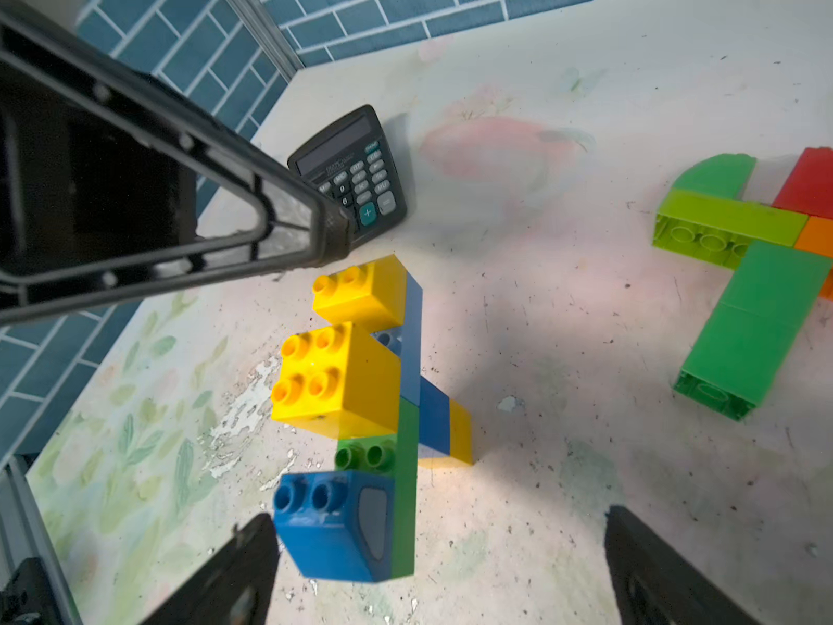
<question>Tell me whether the black calculator is left or right of the end effector.</question>
<answer>Left.</answer>
<question>If I want the jaws centered on the yellow brick at (334,396) vertically in the wrist view, how far up or down do I go?</question>
<answer>Moving 14 mm up aligns it.</answer>
<question>in gripper-cam coordinates, is the black calculator an up move or a down move?</question>
<answer>Shift up.</answer>
<question>How much further along its pointing direction must the tool tip go to reach the level of the black calculator?</question>
<answer>Approx. 367 mm.</answer>
<question>L/R offset to the green brick at (719,176) from the tips?</question>
<answer>Close to 166 mm to the right.</answer>
<question>How far left/right must the TCP travel to sit in line with the yellow brick at (334,396)?</question>
<answer>It's 34 mm to the left.</answer>
